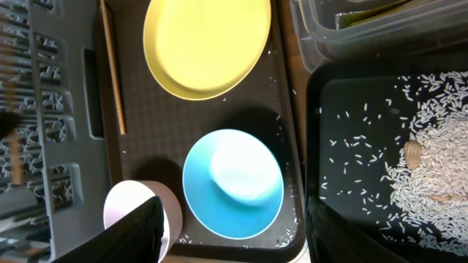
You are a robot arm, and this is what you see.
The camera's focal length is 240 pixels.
- Estimate the distance between the camera and the blue bowl at (232, 177). Measure in centimetres. No need to be exact. Reply in plain English.
- The camera depth at the blue bowl at (232, 177) is 30 cm.
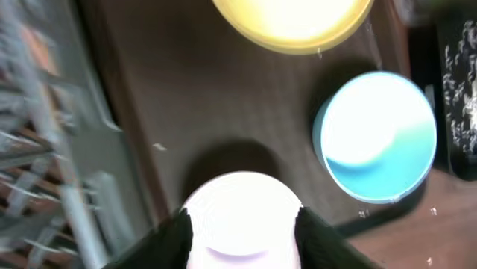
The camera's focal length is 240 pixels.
- Estimate the distance between the camera and the blue bowl at (375, 133). Measure in centimetres. No need to be exact. Reply in plain English.
- The camera depth at the blue bowl at (375, 133) is 27 cm.
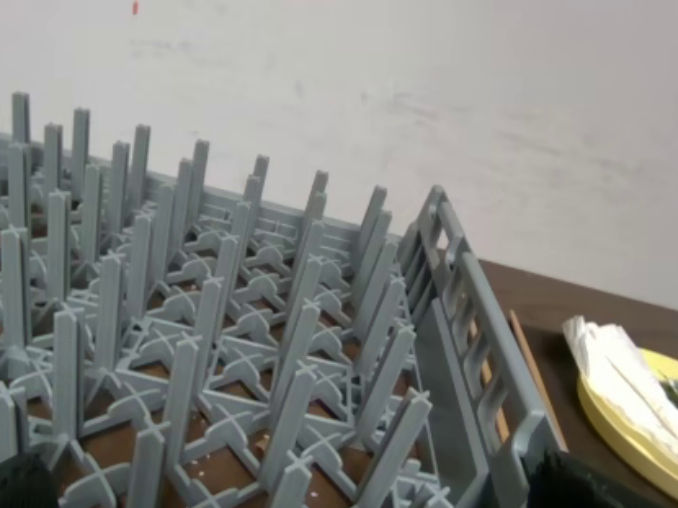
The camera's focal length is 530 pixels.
- Estimate the distance between the camera and the yellow plate at (644, 456). Measure in centimetres. No need to be exact. Reply in plain English.
- The camera depth at the yellow plate at (644, 456) is 36 cm.
